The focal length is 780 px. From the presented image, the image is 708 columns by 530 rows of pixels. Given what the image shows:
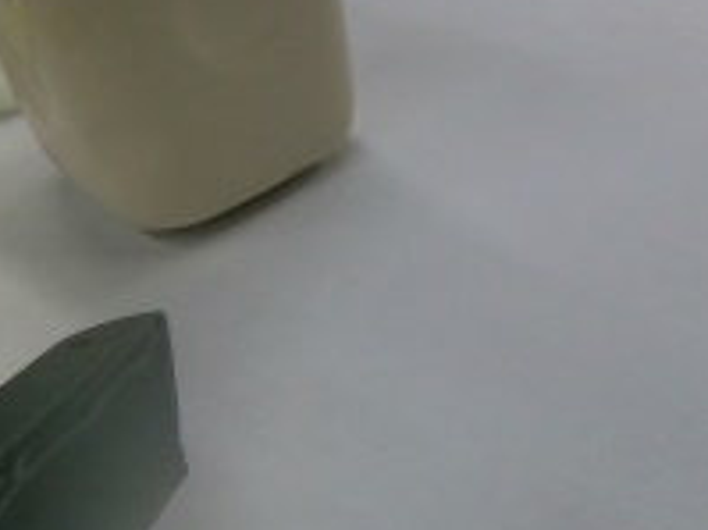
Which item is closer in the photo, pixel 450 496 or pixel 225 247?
pixel 450 496

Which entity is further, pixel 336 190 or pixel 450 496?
pixel 336 190

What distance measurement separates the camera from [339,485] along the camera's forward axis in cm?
15.6

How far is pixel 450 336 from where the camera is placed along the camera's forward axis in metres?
0.183

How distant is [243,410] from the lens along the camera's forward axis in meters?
0.175

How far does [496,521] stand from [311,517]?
36 mm

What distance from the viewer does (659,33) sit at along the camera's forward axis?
29.0cm

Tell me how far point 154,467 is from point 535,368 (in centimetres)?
10.4

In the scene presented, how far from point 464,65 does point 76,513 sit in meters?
0.243

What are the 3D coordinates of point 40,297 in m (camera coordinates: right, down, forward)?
(-0.081, 0.009, 0.215)

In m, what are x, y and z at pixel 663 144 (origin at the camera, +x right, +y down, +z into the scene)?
(0.097, -0.038, 0.233)

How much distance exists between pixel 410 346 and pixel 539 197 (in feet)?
0.221

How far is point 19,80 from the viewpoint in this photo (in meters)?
0.218

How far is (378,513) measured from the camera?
15.0cm

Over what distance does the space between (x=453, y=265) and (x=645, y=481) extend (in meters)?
0.078

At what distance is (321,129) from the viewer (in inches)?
9.05

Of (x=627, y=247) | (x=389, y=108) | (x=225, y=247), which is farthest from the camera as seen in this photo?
(x=389, y=108)

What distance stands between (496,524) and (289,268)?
0.093 m

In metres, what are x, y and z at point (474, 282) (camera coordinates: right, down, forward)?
(0.031, 0.005, 0.196)

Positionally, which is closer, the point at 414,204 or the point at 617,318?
the point at 617,318

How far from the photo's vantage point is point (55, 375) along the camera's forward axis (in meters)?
0.082

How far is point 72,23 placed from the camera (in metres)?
0.181

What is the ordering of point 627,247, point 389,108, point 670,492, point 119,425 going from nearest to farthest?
point 119,425
point 670,492
point 627,247
point 389,108
